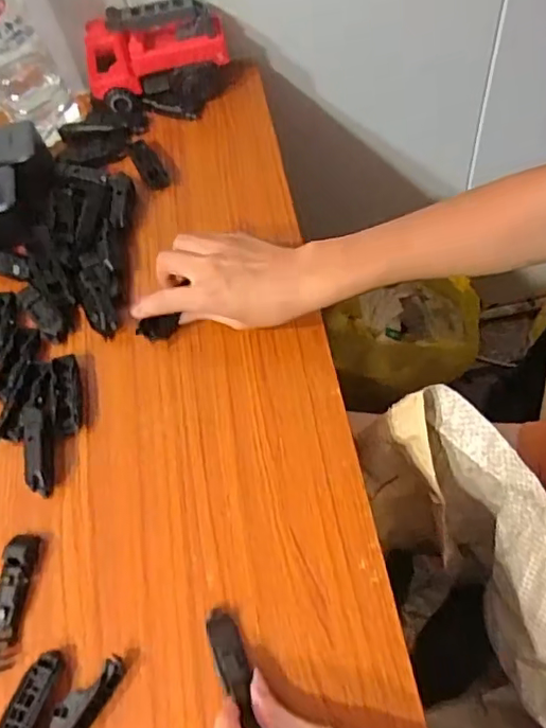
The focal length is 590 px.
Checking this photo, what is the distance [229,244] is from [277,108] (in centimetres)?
31.6

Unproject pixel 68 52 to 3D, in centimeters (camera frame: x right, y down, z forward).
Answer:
(-23.2, -35.6, 67.7)

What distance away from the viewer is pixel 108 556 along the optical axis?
40.9 cm

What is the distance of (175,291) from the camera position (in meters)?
0.445

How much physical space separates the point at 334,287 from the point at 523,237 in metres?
0.134

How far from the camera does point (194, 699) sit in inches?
14.65

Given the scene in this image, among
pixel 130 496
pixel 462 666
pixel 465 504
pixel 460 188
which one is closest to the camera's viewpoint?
pixel 130 496

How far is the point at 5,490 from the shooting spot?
1.475 feet

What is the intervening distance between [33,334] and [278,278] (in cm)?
21.8

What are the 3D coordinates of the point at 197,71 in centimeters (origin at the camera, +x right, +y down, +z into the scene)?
(-7.6, -29.8, 59.6)

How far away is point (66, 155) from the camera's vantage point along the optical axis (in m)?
0.600

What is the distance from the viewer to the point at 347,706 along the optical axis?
0.355 meters

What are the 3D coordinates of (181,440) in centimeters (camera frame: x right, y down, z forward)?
(-6.7, 5.6, 44.8)

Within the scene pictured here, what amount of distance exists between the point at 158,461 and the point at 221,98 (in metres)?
0.386

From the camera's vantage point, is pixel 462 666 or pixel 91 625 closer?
pixel 91 625

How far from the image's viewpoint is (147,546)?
1.342 ft

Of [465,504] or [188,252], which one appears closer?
[188,252]

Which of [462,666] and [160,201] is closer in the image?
[160,201]

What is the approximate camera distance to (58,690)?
377mm

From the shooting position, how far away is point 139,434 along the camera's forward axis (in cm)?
45.4

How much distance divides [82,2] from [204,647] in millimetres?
617

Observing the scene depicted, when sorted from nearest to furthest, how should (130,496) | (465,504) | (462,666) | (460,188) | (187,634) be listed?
1. (187,634)
2. (130,496)
3. (465,504)
4. (462,666)
5. (460,188)

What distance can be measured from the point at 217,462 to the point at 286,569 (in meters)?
0.091
